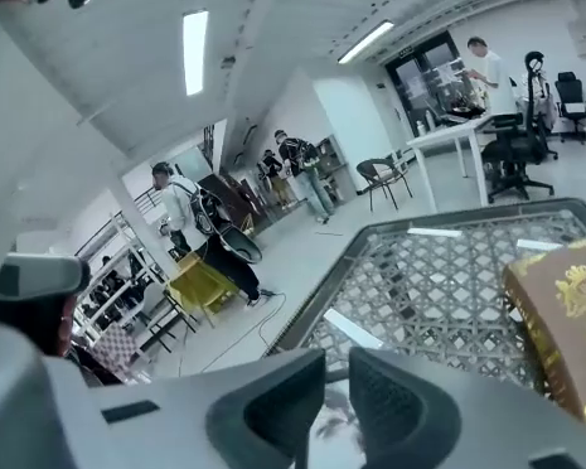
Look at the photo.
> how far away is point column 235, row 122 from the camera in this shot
4.043 m
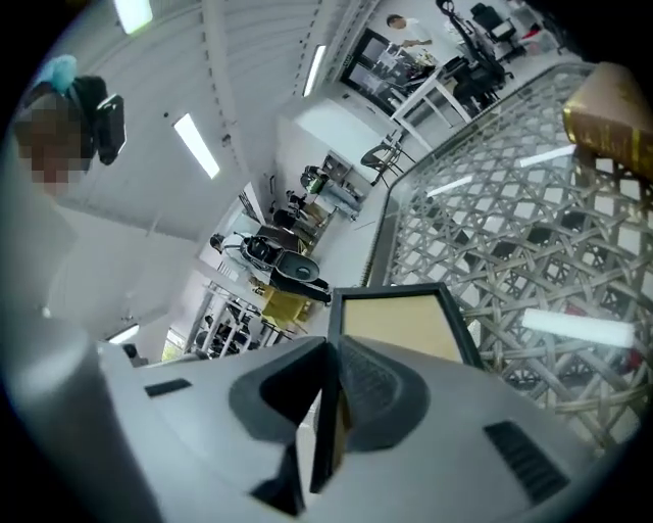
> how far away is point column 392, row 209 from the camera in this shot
0.365 m
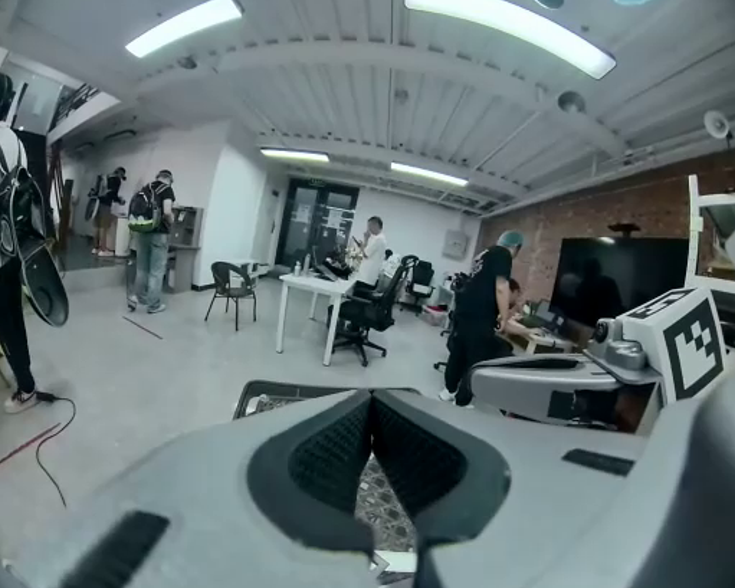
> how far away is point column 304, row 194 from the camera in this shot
4.784 m
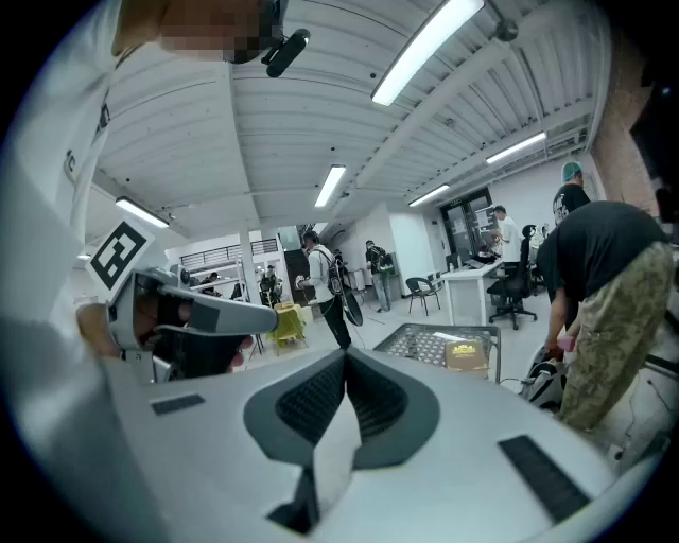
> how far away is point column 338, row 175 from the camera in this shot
2.095 m
